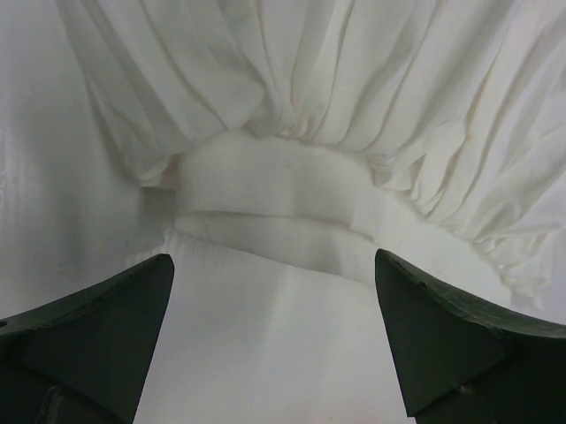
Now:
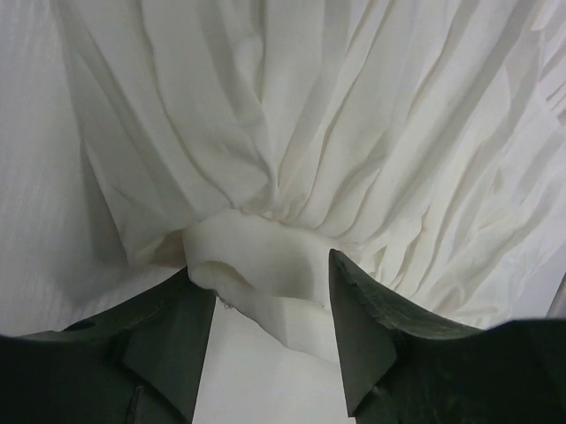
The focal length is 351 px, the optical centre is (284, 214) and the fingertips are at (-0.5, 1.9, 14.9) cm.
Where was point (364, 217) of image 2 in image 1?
[392, 124]
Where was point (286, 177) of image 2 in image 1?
[301, 86]
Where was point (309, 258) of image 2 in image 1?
[332, 178]
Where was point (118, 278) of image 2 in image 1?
[137, 196]
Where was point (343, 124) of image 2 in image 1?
[359, 13]
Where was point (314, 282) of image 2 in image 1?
[339, 203]
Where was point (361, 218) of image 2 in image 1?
[388, 126]
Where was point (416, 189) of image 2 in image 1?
[453, 86]
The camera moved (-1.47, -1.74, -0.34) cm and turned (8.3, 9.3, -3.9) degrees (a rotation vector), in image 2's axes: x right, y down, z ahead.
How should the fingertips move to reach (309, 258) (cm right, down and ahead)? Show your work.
Match in image 1: (332, 178)
Lens distortion: small
With the camera's turn undone = (332, 178) rotated by (-8.3, -9.3, 3.9) degrees = (275, 231)
Parallax in x = 275 - 309 = -34 px
Pixels from centre = 275 - 284 = -9 px
Depth = (focal length * move right - pixels from centre * move ahead) / parallax = (351 * (-1.47) - (-9) * (-0.34)) / (-34) = (-515.97 - 3.06) / (-34) = -519.03 / (-34) = 15.3 cm
Right of the camera = (x - centre x) * depth / focal length = (309 - 284) * 15.3 / 351 = 1.1 cm
Down from the camera = (y - centre y) * depth / focal length = (258 - 214) * 15.3 / 351 = 1.9 cm
Offset = (right, down, depth) - fingertips = (1.1, 1.9, 15.3) - (-0.5, 1.9, 14.9) = (1.6, 0.0, 0.4) cm
Between the fingers? yes
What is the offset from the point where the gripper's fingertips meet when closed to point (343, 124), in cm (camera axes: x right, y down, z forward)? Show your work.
Match in image 1: (359, 13)
Lens distortion: small
With the camera's turn undone = (359, 13) rotated by (-8.3, -9.3, 3.9) degrees = (309, 82)
Parallax in y = 82 - 124 = -42 px
Pixels from centre = 82 - 214 = -132 px
Depth = (focal length * move down - pixels from centre * move ahead) / parallax = (351 * (-1.74) - (-132) * (-0.34)) / (-42) = (-610.74 - 44.88) / (-42) = -655.62 / (-42) = 15.6 cm
Right of the camera = (x - centre x) * depth / focal length = (343 - 284) * 15.6 / 351 = 2.6 cm
Down from the camera = (y - centre y) * depth / focal length = (124 - 214) * 15.6 / 351 = -4.0 cm
Offset = (right, down, depth) - fingertips = (2.6, -4.0, 15.6) - (-0.5, 1.9, 14.9) = (3.1, -5.9, 0.7) cm
Between the fingers? no
